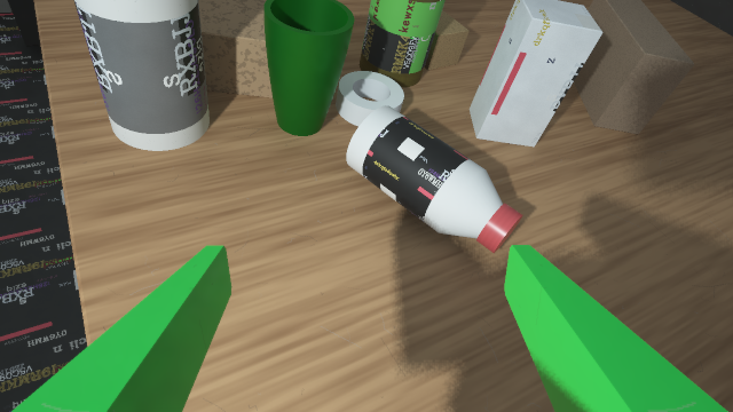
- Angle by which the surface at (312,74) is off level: 84°
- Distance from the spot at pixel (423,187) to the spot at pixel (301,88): 10.8cm
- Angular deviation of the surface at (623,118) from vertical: 0°
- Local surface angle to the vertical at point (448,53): 0°
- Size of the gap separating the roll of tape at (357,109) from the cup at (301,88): 1.4cm
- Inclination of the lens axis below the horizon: 47°
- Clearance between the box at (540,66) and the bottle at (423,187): 7.6cm
